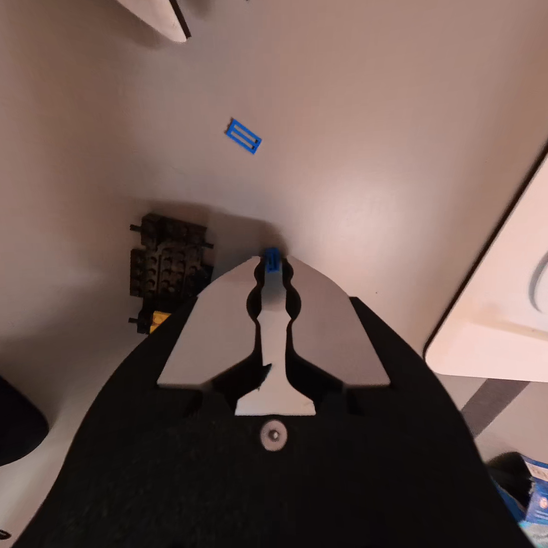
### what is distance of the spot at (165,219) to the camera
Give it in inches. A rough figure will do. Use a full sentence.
The distance from the camera to the spot at (165,219) is 5 in.

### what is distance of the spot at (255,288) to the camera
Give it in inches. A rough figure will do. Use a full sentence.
The distance from the camera to the spot at (255,288) is 4 in.

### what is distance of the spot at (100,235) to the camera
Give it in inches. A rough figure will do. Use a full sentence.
The distance from the camera to the spot at (100,235) is 5 in.

